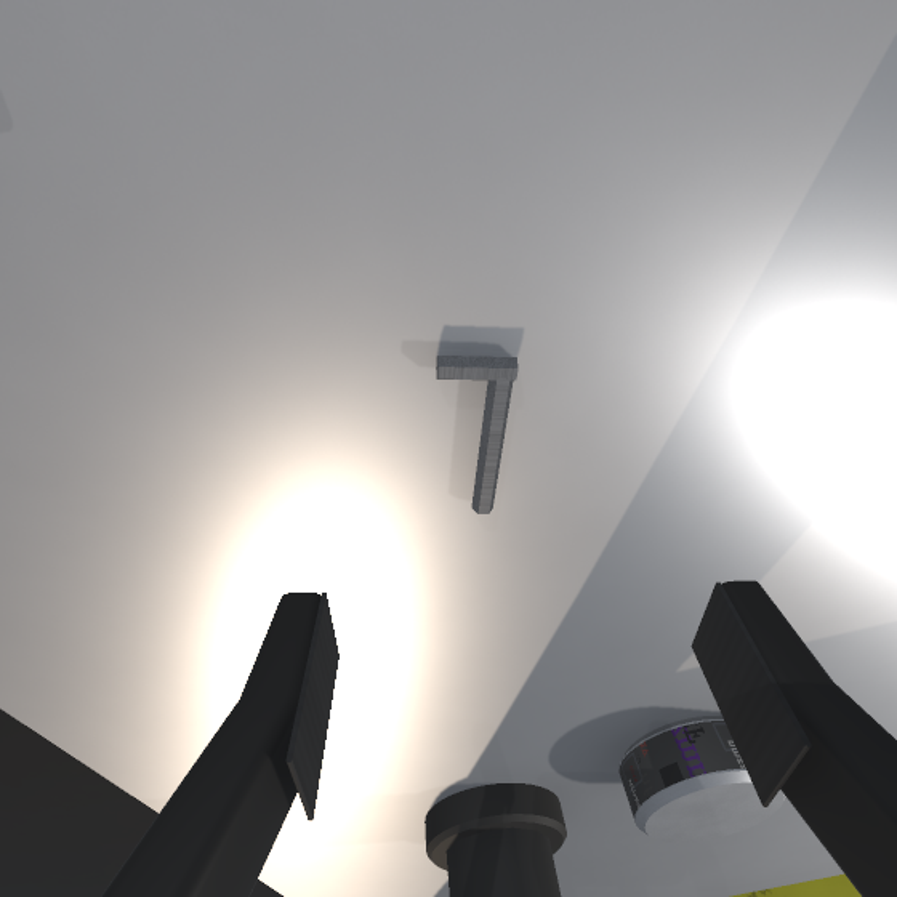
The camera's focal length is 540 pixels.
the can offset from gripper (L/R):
Right: 11.4 cm
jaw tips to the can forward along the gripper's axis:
6.4 cm
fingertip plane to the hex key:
7.8 cm
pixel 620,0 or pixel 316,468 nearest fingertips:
Pixel 316,468
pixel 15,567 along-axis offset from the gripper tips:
7.5 cm
